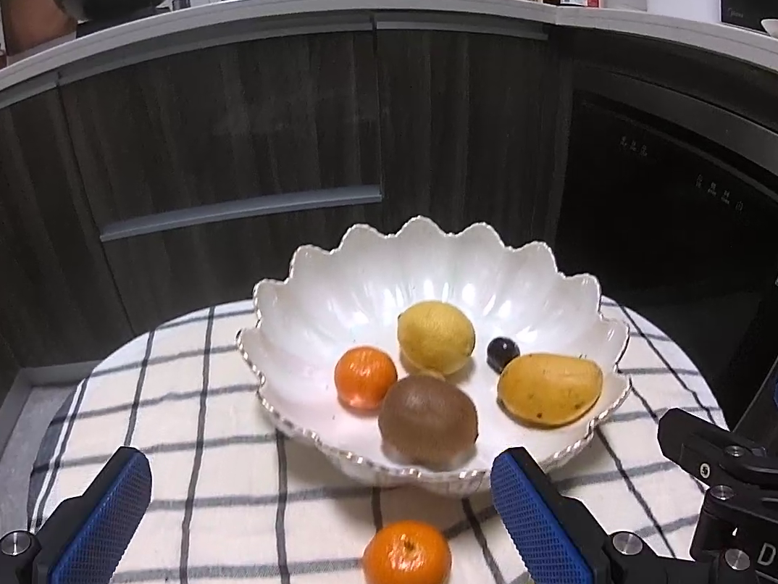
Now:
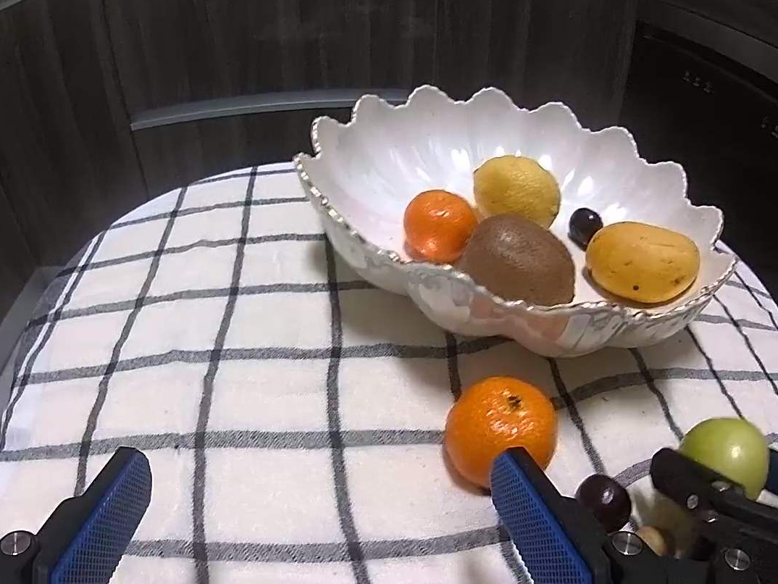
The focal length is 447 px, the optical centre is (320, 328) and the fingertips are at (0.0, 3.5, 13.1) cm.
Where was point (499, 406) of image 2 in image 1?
[397, 548]
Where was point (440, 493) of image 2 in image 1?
out of view
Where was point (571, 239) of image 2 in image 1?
[489, 366]
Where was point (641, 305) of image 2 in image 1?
[546, 427]
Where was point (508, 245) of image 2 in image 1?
[413, 409]
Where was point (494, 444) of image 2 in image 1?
[394, 577]
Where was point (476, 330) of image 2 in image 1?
[387, 483]
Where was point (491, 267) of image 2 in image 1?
[399, 428]
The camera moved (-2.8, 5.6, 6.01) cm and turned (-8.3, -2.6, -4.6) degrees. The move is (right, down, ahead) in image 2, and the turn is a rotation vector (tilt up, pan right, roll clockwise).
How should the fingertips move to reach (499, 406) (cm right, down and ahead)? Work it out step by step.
Match in image 1: (397, 548)
Lens distortion: significant, but it mostly cancels in the depth
With the camera's turn undone = (397, 548) rotated by (8.3, 2.6, 4.6) degrees = (398, 480)
Disparity in x = 398 - 499 = -101 px
Pixels from centre = 398 - 320 = 78 px
Depth = (focal length * move right - pixels from centre * move ahead) / disparity = (447 * (-2.8) - 78 * 6.01) / (-101) = (-1251.6 - 468.78) / (-101) = -1720.38 / (-101) = 17.0 cm
Right of the camera ~ 7.3 cm
Down from the camera ~ 3.2 cm
Offset = (right, down, depth) - fingertips = (7.3, 3.2, 17.0) - (0.0, 3.5, 13.1) = (7.3, -0.3, 3.9) cm
Between the fingers? no
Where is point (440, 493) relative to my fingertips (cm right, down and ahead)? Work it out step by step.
Match in image 1: out of view, so can't triangulate
Depth by eye ~ 17.4 cm
Right of the camera ~ 5.0 cm
Down from the camera ~ 6.9 cm
Offset = (right, down, depth) - fingertips = (5.0, 6.9, 17.4) - (0.0, 3.5, 13.1) = (5.0, 3.4, 4.3) cm
Between the fingers? no
